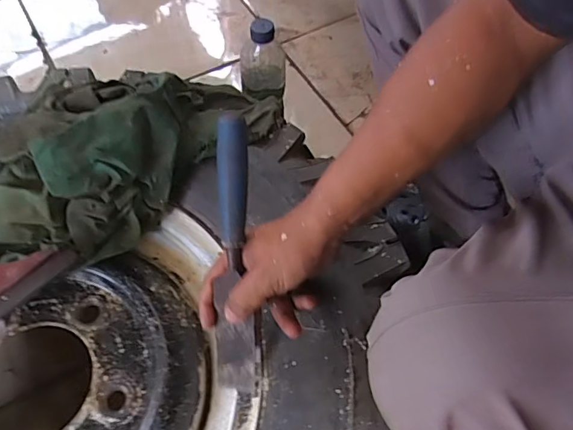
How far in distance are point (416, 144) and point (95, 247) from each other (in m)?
0.344

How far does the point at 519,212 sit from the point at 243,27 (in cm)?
73.9

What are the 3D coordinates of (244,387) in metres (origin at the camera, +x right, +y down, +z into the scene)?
(-0.040, 0.164, 0.457)

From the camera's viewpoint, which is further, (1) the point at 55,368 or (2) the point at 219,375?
(1) the point at 55,368

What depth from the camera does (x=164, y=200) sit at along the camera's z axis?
52.0 cm

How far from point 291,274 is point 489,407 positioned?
0.188 metres

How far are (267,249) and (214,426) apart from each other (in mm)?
201

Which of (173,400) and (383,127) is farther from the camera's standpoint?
(173,400)

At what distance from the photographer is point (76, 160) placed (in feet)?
1.486

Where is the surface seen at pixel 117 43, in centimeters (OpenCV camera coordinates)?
(-32.3, -32.7, 91.6)

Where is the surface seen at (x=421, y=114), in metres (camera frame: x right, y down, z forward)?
(0.105, -0.078, 0.372)

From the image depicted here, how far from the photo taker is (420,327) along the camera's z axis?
0.278 m

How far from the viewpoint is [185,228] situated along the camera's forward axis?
54.0 centimetres

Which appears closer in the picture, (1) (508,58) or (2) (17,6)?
(1) (508,58)

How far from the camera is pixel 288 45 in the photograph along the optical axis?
944mm

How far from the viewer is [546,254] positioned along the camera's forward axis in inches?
12.27

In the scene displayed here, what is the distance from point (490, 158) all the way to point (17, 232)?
1.640 feet

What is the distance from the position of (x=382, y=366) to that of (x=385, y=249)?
8.89 inches

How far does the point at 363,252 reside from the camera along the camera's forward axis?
1.647ft

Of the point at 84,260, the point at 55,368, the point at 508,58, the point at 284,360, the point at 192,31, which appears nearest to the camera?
the point at 508,58

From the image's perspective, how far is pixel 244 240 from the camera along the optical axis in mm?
412

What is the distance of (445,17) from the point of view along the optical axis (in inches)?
14.28

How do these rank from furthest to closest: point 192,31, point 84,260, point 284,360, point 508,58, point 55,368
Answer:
point 192,31 > point 55,368 > point 84,260 > point 284,360 > point 508,58
